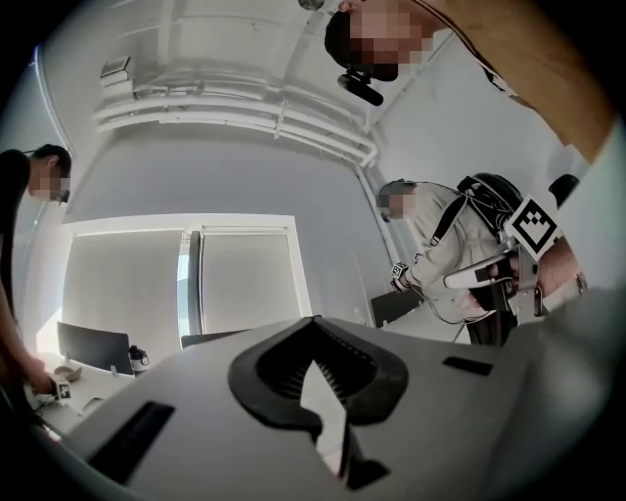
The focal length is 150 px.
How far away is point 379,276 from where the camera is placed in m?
1.39

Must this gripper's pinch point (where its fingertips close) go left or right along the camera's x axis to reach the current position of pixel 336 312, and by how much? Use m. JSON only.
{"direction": "right", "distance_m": 0.177}

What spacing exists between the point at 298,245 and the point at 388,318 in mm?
945

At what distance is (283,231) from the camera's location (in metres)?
1.29

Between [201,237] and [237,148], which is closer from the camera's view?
[201,237]

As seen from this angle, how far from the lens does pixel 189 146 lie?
3.308 feet

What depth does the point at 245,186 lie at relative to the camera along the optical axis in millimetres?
1104

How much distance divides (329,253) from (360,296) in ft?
1.48

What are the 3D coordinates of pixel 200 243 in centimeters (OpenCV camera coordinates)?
(-84.4, -4.3, 95.5)

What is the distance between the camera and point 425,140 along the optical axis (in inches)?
55.56

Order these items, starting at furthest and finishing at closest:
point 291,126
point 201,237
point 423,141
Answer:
point 423,141, point 291,126, point 201,237

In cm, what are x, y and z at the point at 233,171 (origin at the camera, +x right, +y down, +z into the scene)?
(-68.6, -67.3, 111.0)

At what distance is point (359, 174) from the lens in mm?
1955

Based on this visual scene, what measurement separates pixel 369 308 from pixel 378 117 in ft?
9.60

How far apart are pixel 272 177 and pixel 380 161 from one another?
1874mm

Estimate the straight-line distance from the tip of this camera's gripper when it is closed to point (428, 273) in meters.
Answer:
0.75

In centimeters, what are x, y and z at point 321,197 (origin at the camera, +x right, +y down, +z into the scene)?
(9.3, -52.9, 145.5)

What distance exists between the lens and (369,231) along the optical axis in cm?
159.0

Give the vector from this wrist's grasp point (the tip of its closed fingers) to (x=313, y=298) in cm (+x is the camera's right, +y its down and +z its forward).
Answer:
(0.1, 28.9, 86.4)

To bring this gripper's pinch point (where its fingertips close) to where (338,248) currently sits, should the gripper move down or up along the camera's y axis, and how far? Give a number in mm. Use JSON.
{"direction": "up", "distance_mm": 61}

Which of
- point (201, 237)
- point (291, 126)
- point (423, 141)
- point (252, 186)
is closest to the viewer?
point (201, 237)

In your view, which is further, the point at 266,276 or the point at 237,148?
the point at 237,148

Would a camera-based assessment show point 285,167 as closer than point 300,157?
Yes

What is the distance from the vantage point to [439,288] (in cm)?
136.8

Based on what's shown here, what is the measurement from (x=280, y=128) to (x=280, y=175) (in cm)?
56.8

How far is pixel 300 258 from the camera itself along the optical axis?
3.517 ft

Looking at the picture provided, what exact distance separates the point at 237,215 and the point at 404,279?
117.6cm
